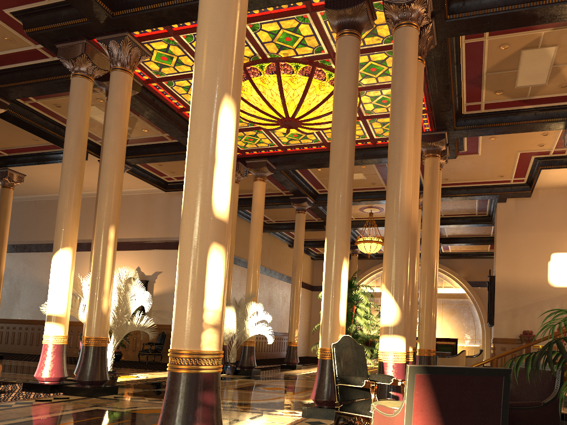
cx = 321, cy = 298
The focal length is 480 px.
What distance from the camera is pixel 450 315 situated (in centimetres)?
2716

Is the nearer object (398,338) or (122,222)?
(398,338)

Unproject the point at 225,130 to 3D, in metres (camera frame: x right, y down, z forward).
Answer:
(-0.68, -1.17, 3.34)

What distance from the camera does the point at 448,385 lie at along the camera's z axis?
2.69 meters

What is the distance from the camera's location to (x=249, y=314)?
1265 centimetres

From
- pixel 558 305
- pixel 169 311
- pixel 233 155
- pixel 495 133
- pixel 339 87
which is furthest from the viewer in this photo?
pixel 169 311

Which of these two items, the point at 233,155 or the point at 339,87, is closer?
the point at 233,155

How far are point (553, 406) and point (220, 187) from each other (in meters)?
2.91

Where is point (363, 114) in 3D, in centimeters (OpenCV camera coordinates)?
(90, -419, 1099)

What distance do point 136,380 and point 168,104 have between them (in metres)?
6.13

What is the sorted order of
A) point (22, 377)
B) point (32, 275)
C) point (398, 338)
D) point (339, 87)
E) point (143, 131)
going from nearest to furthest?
point (398, 338)
point (339, 87)
point (22, 377)
point (143, 131)
point (32, 275)

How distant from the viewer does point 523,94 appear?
9847 mm

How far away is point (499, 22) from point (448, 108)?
2.69m

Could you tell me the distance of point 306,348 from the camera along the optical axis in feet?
95.3

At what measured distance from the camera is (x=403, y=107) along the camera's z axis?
645 centimetres

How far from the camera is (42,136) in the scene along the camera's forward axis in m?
12.4

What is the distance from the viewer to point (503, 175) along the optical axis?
14.5 meters

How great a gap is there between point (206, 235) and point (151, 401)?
4.76 m

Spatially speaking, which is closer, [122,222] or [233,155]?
[233,155]

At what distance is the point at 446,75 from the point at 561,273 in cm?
933

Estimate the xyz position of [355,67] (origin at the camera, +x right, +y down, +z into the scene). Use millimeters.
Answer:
(431, -3263, 6796)

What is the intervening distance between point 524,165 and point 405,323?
31.5ft

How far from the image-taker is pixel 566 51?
837 centimetres
